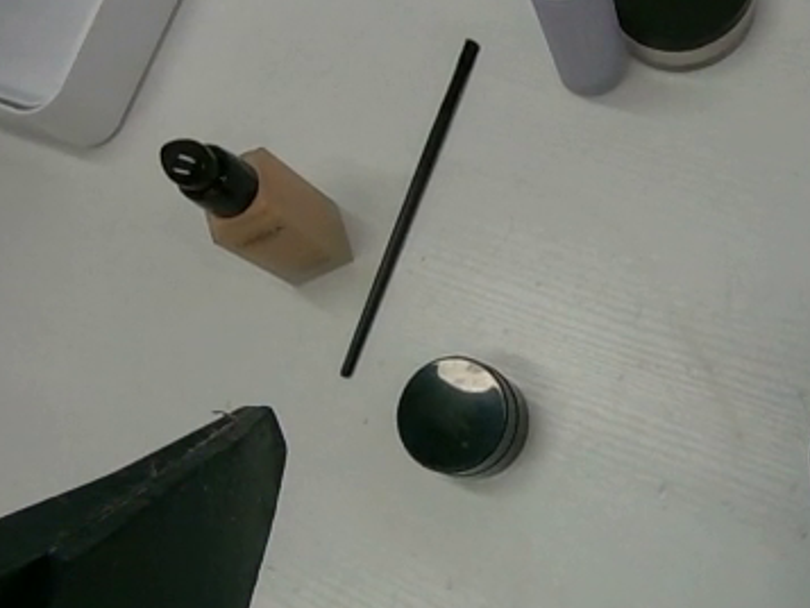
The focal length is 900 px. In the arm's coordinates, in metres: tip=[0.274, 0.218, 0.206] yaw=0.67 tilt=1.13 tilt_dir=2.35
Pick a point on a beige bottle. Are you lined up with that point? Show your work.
Beige bottle: at (268, 216)
Spot straight below the gripper: (670, 491)
Error right in the image ≈ -0.144 m
Error up in the image ≈ 0.102 m
Image right, in the arm's axes = (cos(yaw), sin(yaw)) = (cos(0.67), sin(0.67)) = (0.784, 0.621)
Image up, in the arm's axes = (-sin(yaw), cos(yaw)) = (-0.621, 0.784)
Move = error right · image right + error up · image up = -0.144 · (0.784, 0.621) + 0.102 · (-0.621, 0.784) = (-0.176, -0.009) m
New position = tip + move = (0.274, 0.218) + (-0.176, -0.009) = (0.098, 0.209) m
Distance to move = √((-0.176)² + (-0.009)²) = 0.176 m
Lined up (within 0.02 m)? 0.176 ≥ 0.02, so no
